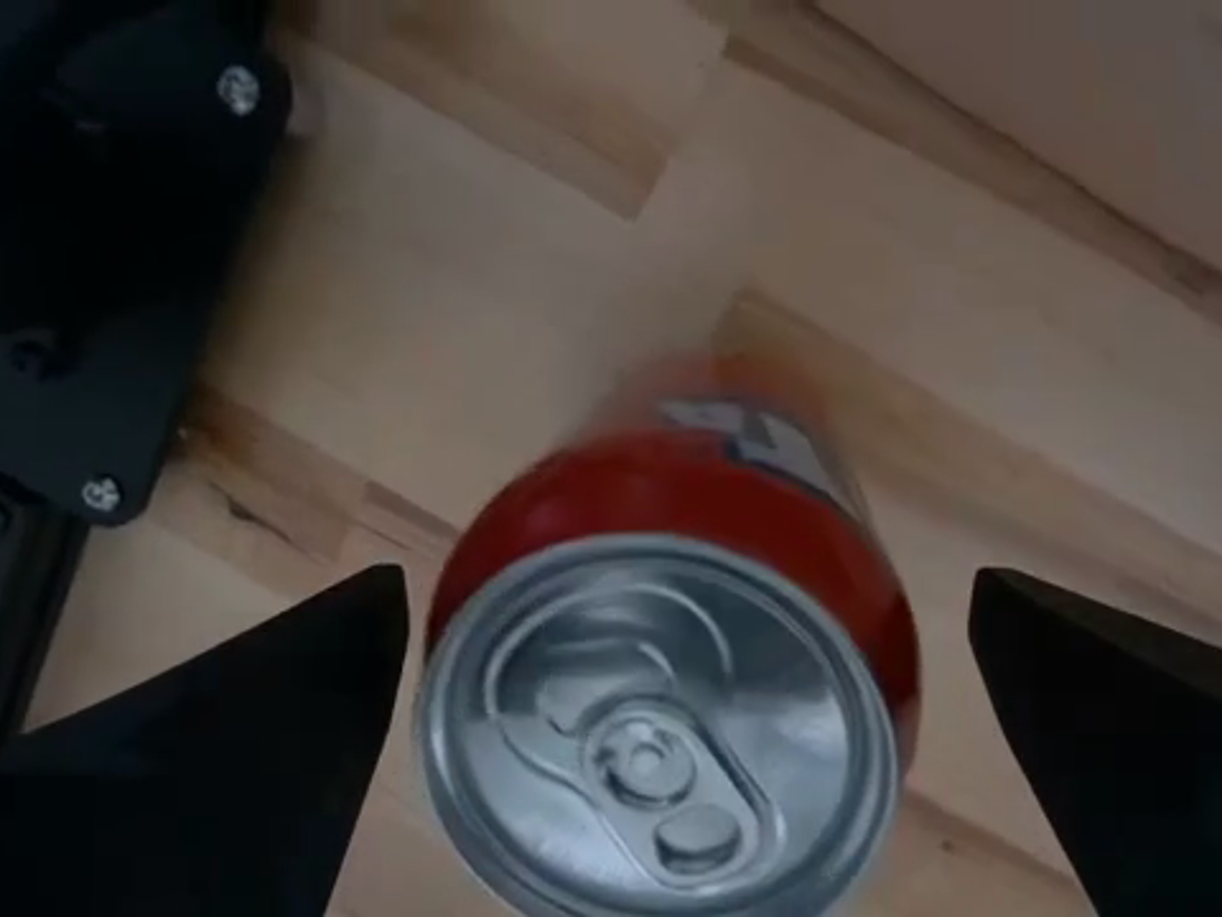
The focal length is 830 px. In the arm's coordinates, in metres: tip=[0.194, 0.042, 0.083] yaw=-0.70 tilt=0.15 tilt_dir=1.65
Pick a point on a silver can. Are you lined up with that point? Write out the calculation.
Silver can: at (658, 742)
Spot straight below the gripper: (707, 610)
Offset right in the picture ≈ -0.005 m
Offset up in the picture ≈ -0.010 m
Picture right, in the arm's axes = (cos(yaw), sin(yaw)) = (cos(-0.70), sin(-0.70)) = (0.765, -0.644)
Picture up, in the arm's axes = (-sin(yaw), cos(yaw)) = (0.644, 0.765)
Move = offset right · picture right + offset up · picture up = -0.005 · (0.765, -0.644) + (-0.010) · (0.644, 0.765) = (-0.010, -0.004) m
New position = tip + move = (0.194, 0.042) + (-0.010, -0.004) = (0.184, 0.038) m
Length of the move = √((-0.010)² + (-0.004)²) = 0.011 m
Lined up (within 0.02 m)? 0.011 < 0.02, so yes
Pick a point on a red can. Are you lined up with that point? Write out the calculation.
Red can: at (681, 526)
Spot straight below the gripper: (707, 610)
Offset right in the picture ≈ -0.002 m
Offset up in the picture ≈ 0.015 m
Picture right, in the arm's axes = (cos(yaw), sin(yaw)) = (cos(-0.70), sin(-0.70)) = (0.765, -0.644)
Picture up, in the arm's axes = (-sin(yaw), cos(yaw)) = (0.644, 0.765)
Move = offset right · picture right + offset up · picture up = -0.002 · (0.765, -0.644) + 0.015 · (0.644, 0.765) = (0.008, 0.013) m
New position = tip + move = (0.194, 0.042) + (0.008, 0.013) = (0.202, 0.055) m
Length of the move = √(0.008² + 0.013²) = 0.015 m
Lined up (within 0.02 m)? 0.015 < 0.02, so yes
